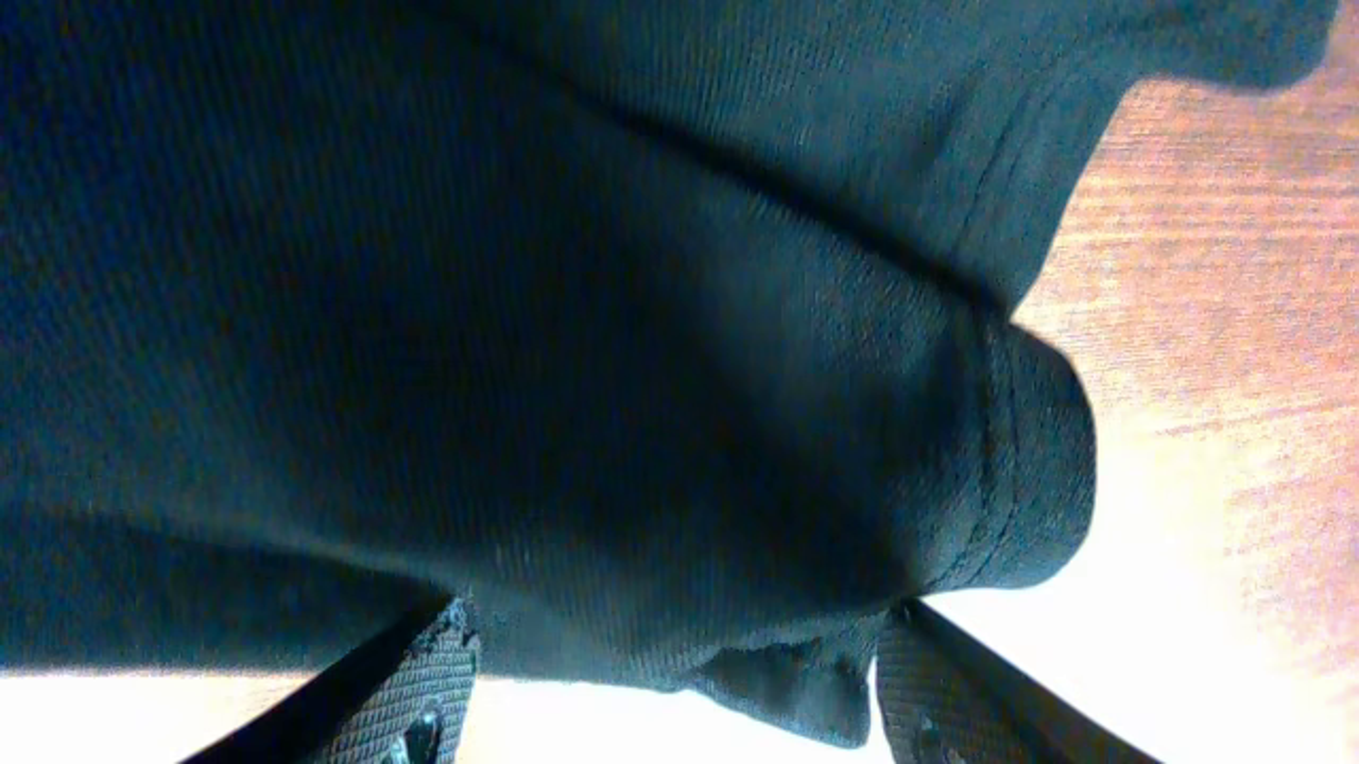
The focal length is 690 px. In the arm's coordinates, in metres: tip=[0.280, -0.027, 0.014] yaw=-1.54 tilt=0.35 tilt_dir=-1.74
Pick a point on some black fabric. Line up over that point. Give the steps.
Black fabric: pixel (512, 289)
Spot straight below the gripper: (671, 632)
Offset right in the image ≈ -0.016 m
Offset up in the image ≈ 0.049 m
Image right, in the arm's axes = (cos(yaw), sin(yaw)) = (cos(-1.54), sin(-1.54)) = (0.031, -1.000)
Image up, in the arm's axes = (-sin(yaw), cos(yaw)) = (1.000, 0.031)
Move = offset right * image right + offset up * image up = -0.016 * (0.031, -1.000) + 0.049 * (1.000, 0.031) = (0.049, 0.018) m
New position = tip + move = (0.280, -0.027) + (0.049, 0.018) = (0.329, -0.009) m
Length of the move = sqrt(0.049^2 + 0.018^2) = 0.052 m
Already lined up (within 0.02 m)? 0.052 >= 0.02, so no
